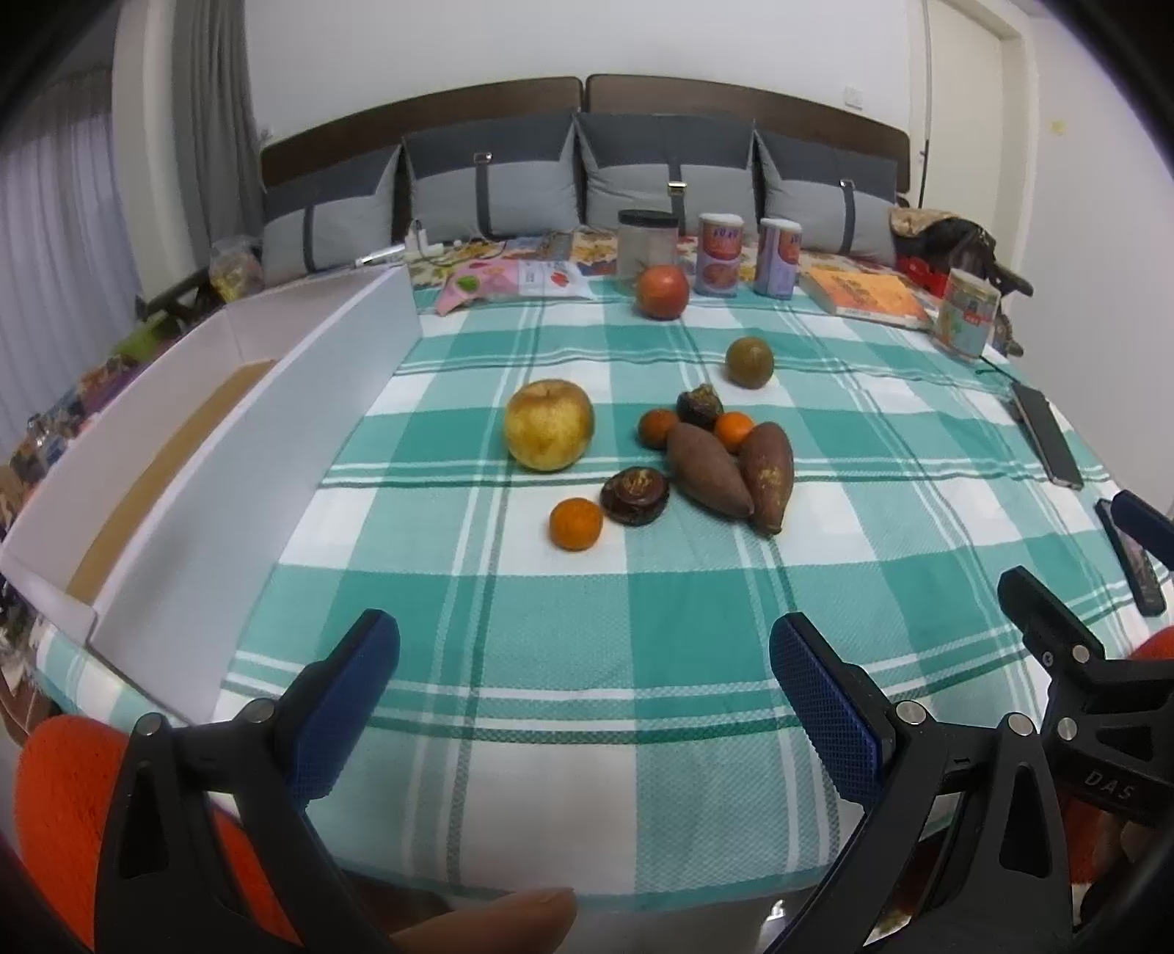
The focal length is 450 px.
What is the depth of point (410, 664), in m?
0.215
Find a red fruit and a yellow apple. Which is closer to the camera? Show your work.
Red fruit: pixel (662, 286), depth ≈ 48.7 cm
Yellow apple: pixel (548, 415), depth ≈ 29.5 cm
Compare the depths: 29.5 < 48.7
Closer to the camera: yellow apple
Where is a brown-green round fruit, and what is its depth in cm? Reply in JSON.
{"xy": [748, 359], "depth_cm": 38.4}
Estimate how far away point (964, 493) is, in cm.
28.6
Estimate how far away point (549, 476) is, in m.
0.321
